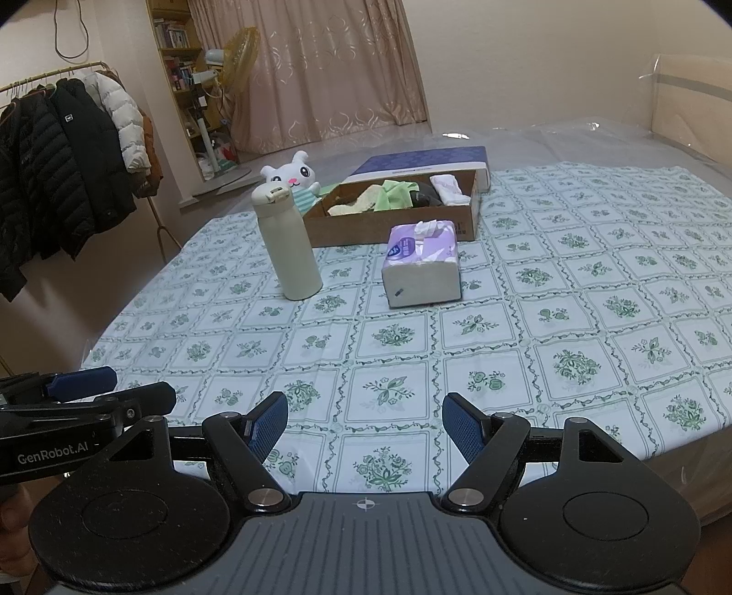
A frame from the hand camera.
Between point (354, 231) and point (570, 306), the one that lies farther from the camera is point (354, 231).
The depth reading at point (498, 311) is 15.7 in.
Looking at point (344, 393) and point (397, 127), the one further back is point (397, 127).
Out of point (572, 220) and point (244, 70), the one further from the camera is point (244, 70).
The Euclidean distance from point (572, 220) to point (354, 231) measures 16.1 in.
